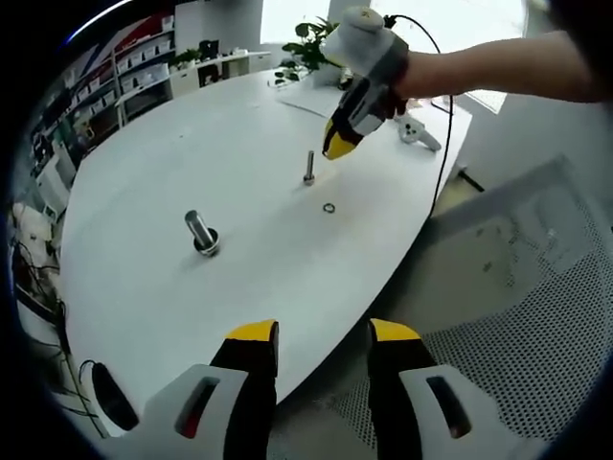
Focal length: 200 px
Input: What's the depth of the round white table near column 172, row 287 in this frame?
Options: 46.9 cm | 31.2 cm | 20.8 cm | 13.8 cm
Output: 20.8 cm
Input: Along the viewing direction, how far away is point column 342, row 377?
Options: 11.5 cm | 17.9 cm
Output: 17.9 cm
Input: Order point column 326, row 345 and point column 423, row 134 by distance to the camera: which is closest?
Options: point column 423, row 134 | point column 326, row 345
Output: point column 326, row 345
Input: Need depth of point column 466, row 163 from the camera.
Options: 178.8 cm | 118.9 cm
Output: 178.8 cm
